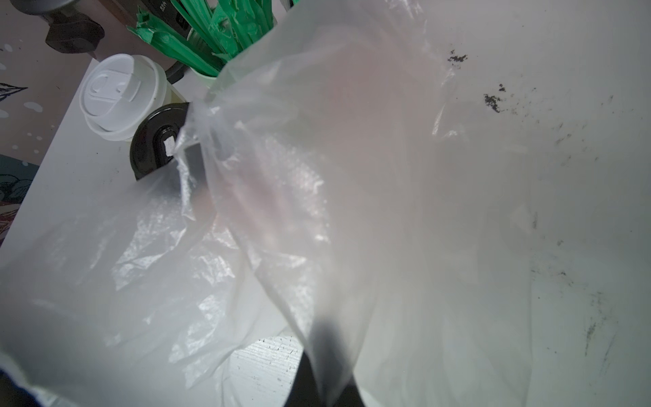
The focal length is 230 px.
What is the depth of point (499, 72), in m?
0.346
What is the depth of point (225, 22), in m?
0.192
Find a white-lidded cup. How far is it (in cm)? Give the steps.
Pixel: (127, 88)
Edge pixels: (86, 120), (162, 68)
Size in the image = sqrt((162 - 86)**2 + (120 - 68)**2) = 92 px
Real size ~ 8.7 cm
Depth = focal length * real size / size in the image = 230 * 8.7 / 92 = 21.7 cm
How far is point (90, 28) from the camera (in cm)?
32.2
